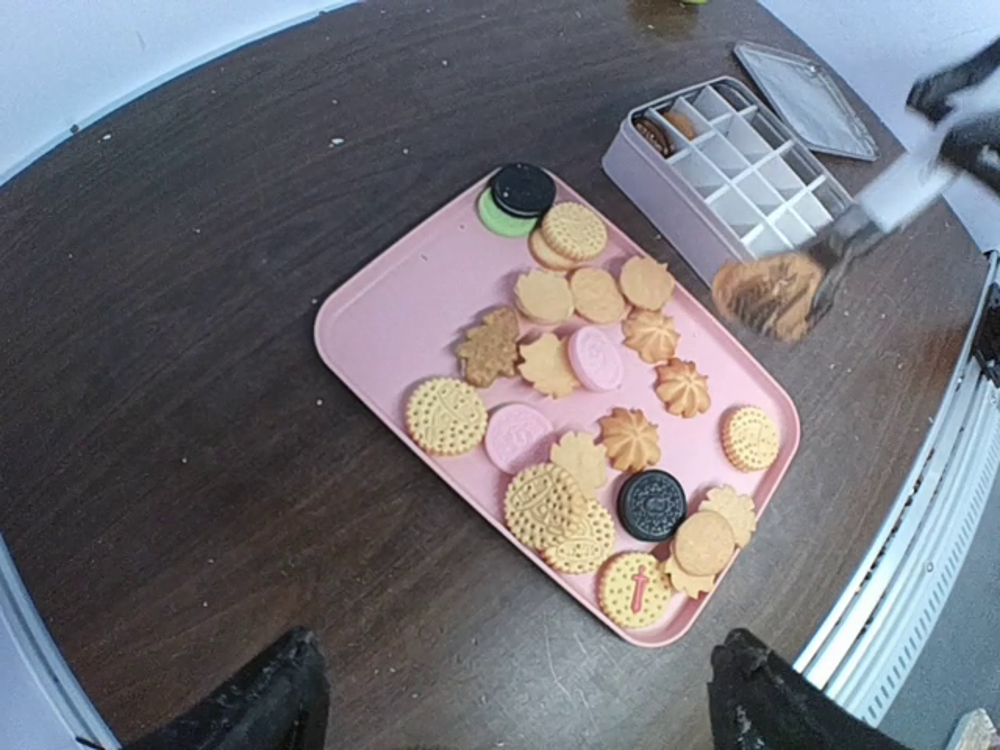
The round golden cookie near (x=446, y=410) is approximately 4.7 centimeters in width.
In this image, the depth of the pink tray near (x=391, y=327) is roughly 32.5 centimeters.
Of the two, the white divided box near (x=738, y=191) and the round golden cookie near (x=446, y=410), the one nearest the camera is the round golden cookie.
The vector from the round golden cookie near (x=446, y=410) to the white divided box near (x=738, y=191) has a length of 27.8 centimeters.
